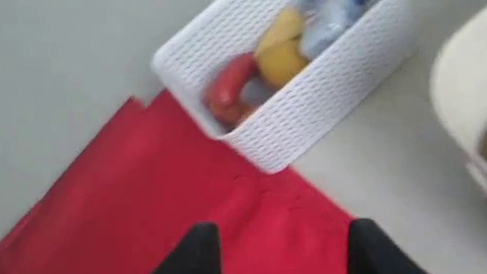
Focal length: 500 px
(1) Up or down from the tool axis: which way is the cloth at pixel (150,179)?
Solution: down
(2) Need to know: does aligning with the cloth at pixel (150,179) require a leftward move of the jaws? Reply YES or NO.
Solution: YES
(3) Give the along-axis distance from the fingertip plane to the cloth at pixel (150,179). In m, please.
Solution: 0.361 meters
